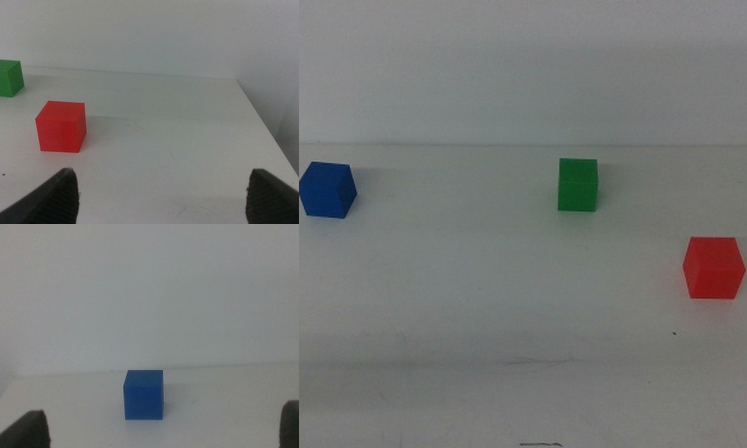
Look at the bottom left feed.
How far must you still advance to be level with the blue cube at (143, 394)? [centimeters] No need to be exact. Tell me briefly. To be level with the blue cube at (143, 394), the gripper must still advance 34 cm.
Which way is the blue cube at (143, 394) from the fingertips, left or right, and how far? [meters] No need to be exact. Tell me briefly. Taken left-right from the claw, the blue cube at (143, 394) is located 0.02 m left.
